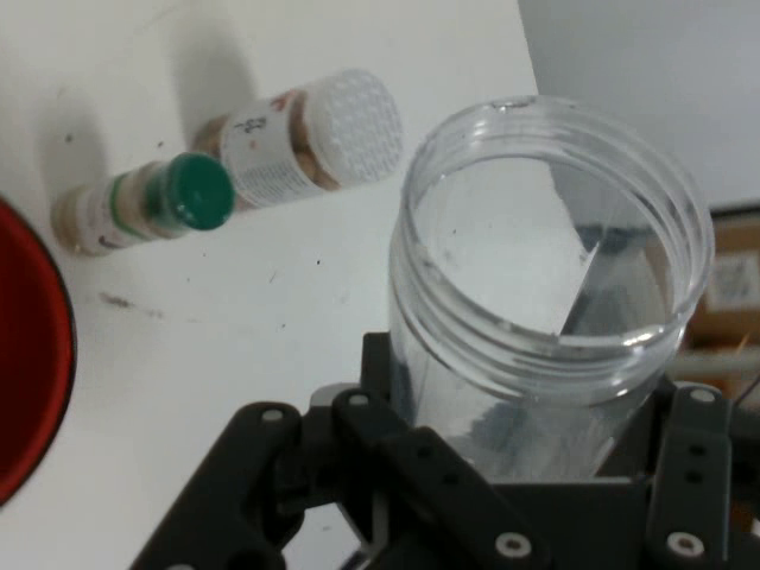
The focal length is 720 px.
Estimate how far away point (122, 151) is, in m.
0.414
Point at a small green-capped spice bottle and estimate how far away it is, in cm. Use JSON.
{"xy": [159, 201], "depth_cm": 32.5}
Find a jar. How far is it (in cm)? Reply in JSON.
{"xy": [323, 137], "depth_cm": 37.9}
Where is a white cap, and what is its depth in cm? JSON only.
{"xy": [352, 119], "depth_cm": 39.0}
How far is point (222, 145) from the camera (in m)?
0.427
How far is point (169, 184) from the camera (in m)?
0.320
